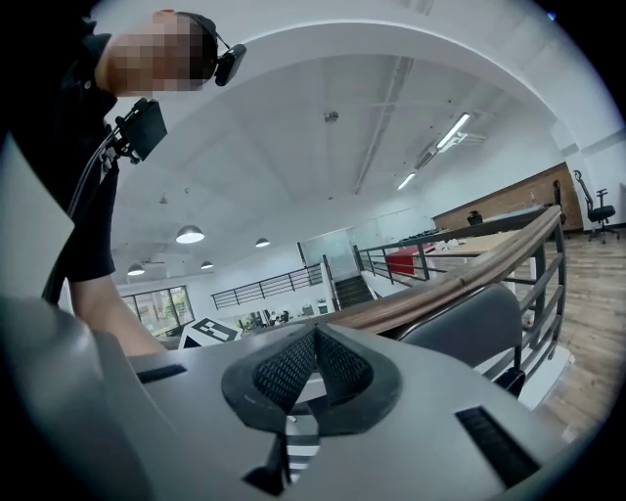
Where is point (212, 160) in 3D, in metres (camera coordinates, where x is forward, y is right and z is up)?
(2.310, -2.068, 1.786)

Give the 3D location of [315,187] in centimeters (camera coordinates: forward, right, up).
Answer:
(475.2, -4.3, 213.9)

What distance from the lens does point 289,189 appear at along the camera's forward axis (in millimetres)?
4393

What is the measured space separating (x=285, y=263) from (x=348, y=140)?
5.065 metres

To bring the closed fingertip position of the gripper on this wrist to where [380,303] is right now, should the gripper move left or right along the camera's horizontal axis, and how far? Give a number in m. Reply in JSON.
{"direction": "right", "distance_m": 0.125}

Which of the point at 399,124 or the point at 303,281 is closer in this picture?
the point at 399,124

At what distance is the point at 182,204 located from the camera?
119.90 inches

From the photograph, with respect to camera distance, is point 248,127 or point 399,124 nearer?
point 248,127

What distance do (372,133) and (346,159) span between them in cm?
99.7

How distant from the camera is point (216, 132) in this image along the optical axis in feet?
5.809

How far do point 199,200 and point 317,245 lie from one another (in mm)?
4485

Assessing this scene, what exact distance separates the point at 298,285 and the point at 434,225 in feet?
21.801

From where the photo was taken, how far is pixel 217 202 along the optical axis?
12.151 feet

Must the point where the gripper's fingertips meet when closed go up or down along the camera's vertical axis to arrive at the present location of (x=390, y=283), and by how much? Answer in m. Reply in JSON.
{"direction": "down", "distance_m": 0.686}

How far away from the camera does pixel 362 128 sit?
255.0cm

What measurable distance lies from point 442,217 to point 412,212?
4.204 feet

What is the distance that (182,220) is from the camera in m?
3.704

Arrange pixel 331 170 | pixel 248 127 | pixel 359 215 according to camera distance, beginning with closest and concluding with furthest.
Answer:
pixel 248 127
pixel 331 170
pixel 359 215

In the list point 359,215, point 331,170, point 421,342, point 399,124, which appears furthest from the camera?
point 359,215

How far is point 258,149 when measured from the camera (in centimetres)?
251.1

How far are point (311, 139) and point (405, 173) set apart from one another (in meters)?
4.089

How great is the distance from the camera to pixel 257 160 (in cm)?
281.5

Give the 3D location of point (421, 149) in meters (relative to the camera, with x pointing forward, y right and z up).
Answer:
(3.233, 3.013, 2.934)

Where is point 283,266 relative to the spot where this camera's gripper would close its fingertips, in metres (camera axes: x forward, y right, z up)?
(6.191, -1.452, -0.644)

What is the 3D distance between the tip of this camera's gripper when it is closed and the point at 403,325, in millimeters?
213

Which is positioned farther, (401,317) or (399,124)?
(399,124)

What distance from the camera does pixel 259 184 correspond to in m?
3.676
